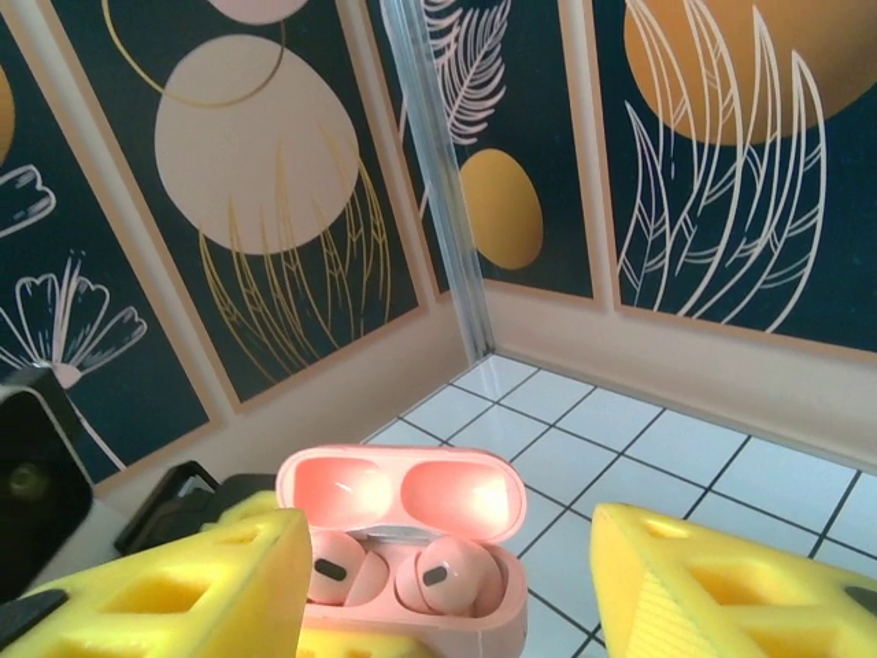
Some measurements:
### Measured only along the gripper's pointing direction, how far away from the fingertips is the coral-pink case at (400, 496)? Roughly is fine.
Roughly 1 in.

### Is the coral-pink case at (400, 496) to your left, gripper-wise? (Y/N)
Y

